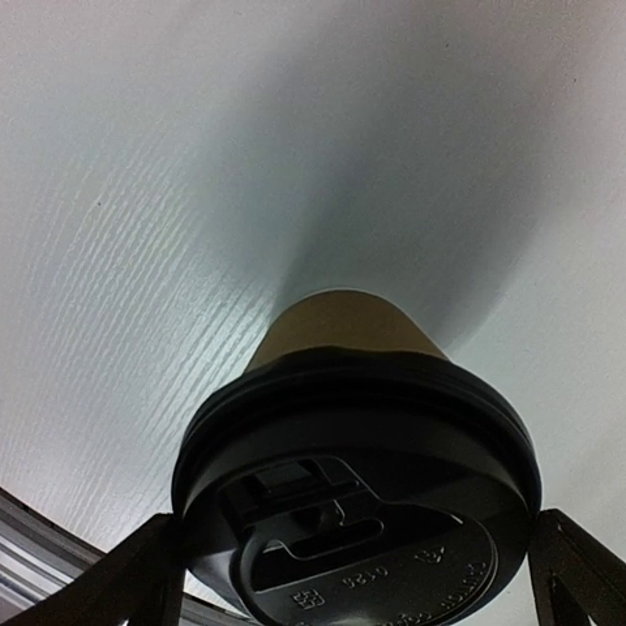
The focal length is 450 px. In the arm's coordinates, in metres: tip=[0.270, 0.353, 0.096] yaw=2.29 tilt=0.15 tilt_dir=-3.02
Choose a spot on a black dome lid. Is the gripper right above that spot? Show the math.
Black dome lid: pixel (357, 488)
Going straight down, the gripper lands at: (356, 542)
Error right in the image ≈ 0.000 m
Error up in the image ≈ 0.025 m
Image right, in the arm's axes = (cos(yaw), sin(yaw)) = (cos(2.29), sin(2.29)) = (-0.659, 0.752)
Image up, in the arm's axes = (-sin(yaw), cos(yaw)) = (-0.752, -0.659)
Move = error right × image right + error up × image up = 0.000 × (-0.659, 0.752) + 0.025 × (-0.752, -0.659) = (-0.019, -0.016) m
Target = tip + move = (0.270, 0.353) + (-0.019, -0.016) = (0.251, 0.337) m
Length of the move = √((-0.019)² + (-0.016)²) = 0.025 m
Lined up (within 0.02 m)? 0.025 ≥ 0.02, so no
